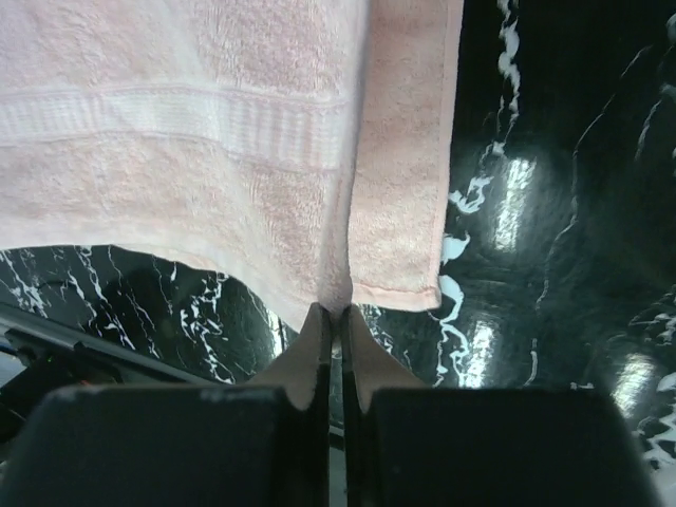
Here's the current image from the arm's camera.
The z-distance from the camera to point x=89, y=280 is 405 millimeters.
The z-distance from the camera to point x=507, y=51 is 172 millimeters.
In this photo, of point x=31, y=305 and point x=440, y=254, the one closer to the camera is point x=440, y=254.
